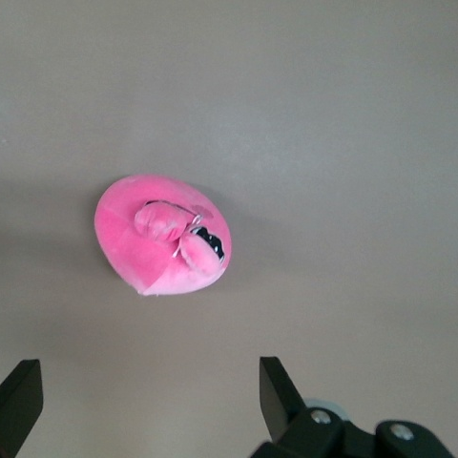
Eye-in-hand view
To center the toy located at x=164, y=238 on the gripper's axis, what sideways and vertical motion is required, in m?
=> 0.001 meters right / 0.025 meters up
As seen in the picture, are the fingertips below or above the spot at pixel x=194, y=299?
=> below
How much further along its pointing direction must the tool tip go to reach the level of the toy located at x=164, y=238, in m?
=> 0.230 meters
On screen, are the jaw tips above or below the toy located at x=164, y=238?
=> below
